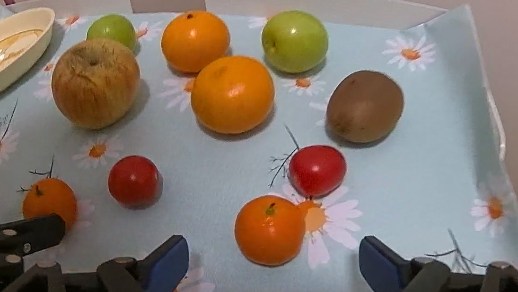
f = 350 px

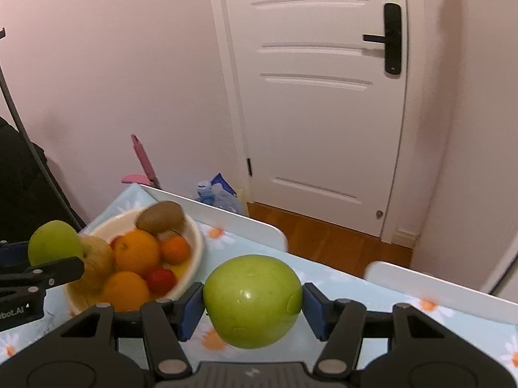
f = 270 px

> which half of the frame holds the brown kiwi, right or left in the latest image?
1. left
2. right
1
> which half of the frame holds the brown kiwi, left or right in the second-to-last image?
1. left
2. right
2
